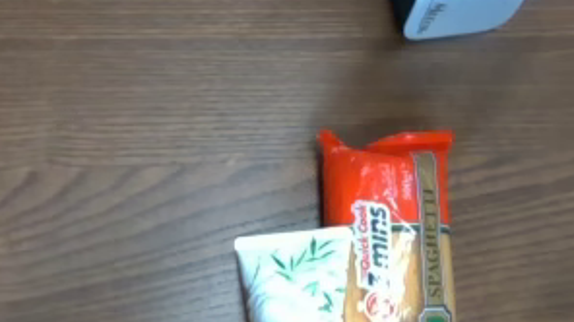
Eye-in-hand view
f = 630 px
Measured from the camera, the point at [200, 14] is 0.46 m away.
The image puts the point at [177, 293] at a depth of 0.40 m.
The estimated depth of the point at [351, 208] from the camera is 0.40 m.
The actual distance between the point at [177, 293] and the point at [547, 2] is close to 0.37 m.
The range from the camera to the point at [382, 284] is 0.38 m.
